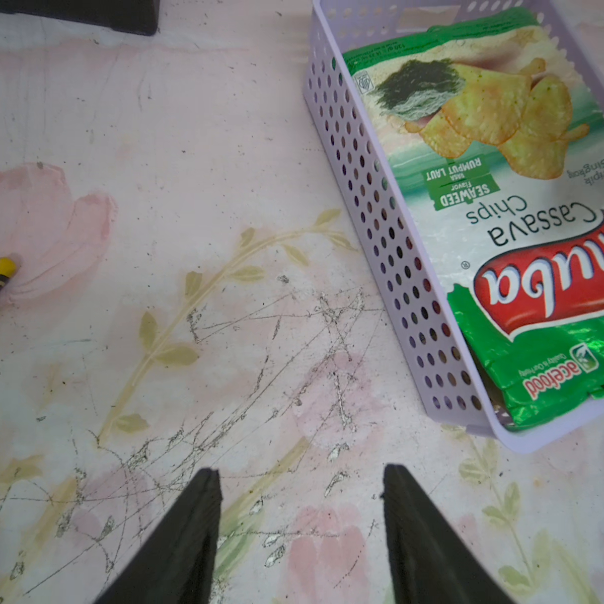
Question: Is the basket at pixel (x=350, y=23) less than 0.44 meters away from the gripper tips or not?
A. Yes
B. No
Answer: A. Yes

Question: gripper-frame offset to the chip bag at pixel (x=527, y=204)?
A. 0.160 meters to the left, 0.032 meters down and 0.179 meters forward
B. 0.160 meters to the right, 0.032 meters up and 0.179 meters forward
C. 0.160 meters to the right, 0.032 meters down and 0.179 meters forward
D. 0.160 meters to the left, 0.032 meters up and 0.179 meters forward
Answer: B. 0.160 meters to the right, 0.032 meters up and 0.179 meters forward

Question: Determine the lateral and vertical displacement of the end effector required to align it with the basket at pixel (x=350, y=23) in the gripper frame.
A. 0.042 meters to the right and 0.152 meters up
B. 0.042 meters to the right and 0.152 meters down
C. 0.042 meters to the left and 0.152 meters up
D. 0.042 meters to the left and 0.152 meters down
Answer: A. 0.042 meters to the right and 0.152 meters up

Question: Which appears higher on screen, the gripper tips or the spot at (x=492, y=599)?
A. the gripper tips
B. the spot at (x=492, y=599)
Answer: A. the gripper tips

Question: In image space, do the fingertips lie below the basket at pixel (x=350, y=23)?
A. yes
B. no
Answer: A. yes

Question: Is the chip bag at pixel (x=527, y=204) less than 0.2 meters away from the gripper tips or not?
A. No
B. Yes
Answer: A. No

